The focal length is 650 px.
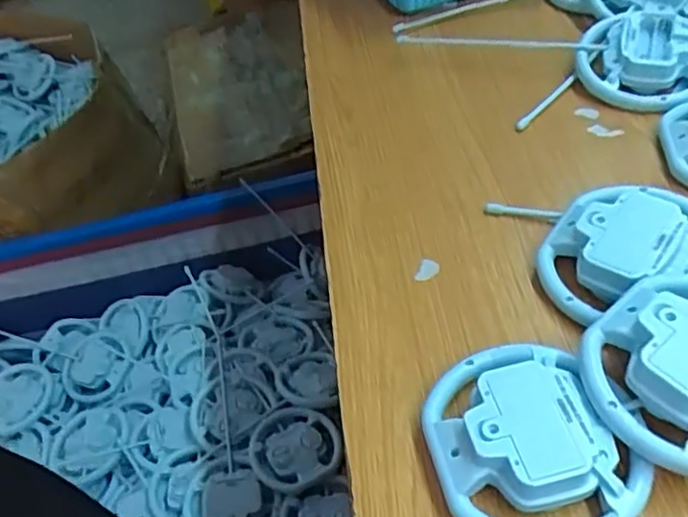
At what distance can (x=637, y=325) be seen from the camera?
302 millimetres

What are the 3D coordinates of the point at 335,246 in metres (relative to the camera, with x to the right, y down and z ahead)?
(-0.006, -0.008, 0.434)

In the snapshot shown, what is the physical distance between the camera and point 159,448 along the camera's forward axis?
2.654 ft

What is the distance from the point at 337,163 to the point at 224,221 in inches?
23.53

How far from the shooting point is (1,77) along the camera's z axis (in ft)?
4.680

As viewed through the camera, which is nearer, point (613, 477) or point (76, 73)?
point (613, 477)

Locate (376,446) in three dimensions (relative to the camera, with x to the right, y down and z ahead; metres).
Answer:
(0.016, 0.093, 0.321)

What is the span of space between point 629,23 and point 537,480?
0.406 m

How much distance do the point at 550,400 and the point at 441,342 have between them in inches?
3.29

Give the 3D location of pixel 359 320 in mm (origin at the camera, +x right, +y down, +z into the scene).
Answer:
(9, 37, 383)

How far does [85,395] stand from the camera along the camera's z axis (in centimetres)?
97.1

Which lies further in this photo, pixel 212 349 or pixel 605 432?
pixel 212 349

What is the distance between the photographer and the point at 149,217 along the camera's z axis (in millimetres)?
1044

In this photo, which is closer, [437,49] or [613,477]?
[613,477]

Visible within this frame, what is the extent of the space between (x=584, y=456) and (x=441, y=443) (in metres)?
0.063

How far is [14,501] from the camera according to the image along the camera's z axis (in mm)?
286

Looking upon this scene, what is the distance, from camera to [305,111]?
1.445 m

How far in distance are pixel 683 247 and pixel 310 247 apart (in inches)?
29.99

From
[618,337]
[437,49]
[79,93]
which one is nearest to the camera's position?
[618,337]

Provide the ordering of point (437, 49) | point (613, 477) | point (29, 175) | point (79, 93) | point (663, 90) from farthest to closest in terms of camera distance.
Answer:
point (79, 93) > point (29, 175) > point (437, 49) > point (663, 90) > point (613, 477)

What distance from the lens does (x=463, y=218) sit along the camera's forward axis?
438mm

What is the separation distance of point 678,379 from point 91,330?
966 mm

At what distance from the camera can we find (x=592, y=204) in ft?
1.239
